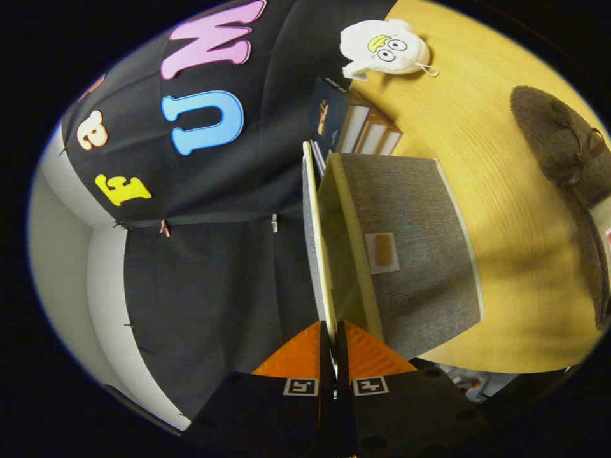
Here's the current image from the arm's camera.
The estimated distance from the spot at pixel (375,328) to the wooden table @ (495,191) is 0.23m.
The wooden table @ (495,191) appears at a camera distance of 0.17m.
The camera sees the box @ (412,254) at a depth of 0.18m.
Subtracting the depth of the spot at pixel (375,328) from that of the spot at pixel (242,222) gives 1.11m.
A string stretched from the spot at pixel (293,303) to the box @ (412,254) would measure 0.98m.
The z-distance from the camera to the spot at pixel (229,229) is 1.24m.
The picture puts the spot at pixel (293,303) at a depth of 1.05m.
